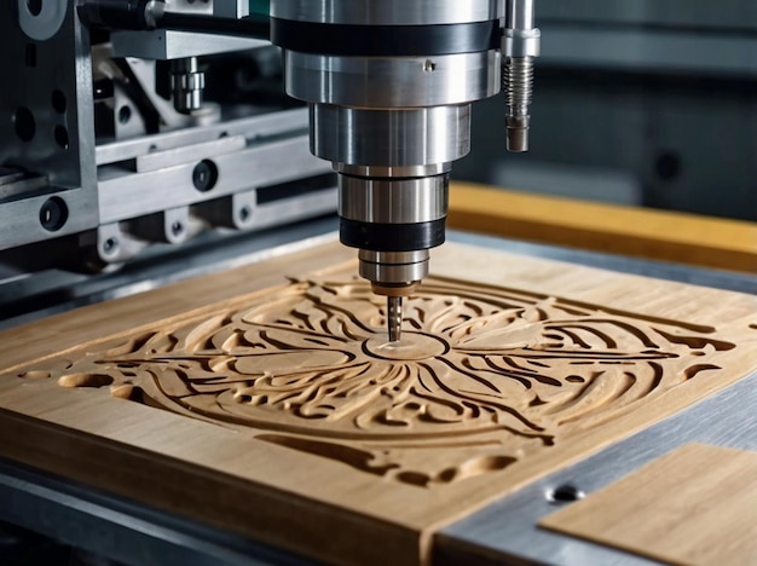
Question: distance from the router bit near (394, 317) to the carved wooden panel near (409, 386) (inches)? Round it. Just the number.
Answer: 2

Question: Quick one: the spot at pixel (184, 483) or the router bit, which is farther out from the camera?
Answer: router bit

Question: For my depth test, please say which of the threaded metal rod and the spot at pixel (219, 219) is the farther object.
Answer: spot at pixel (219, 219)

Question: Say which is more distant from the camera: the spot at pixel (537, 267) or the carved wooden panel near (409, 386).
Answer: spot at pixel (537, 267)

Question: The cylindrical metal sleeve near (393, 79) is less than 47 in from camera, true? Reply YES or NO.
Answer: YES

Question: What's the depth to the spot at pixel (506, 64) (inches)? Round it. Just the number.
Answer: 33

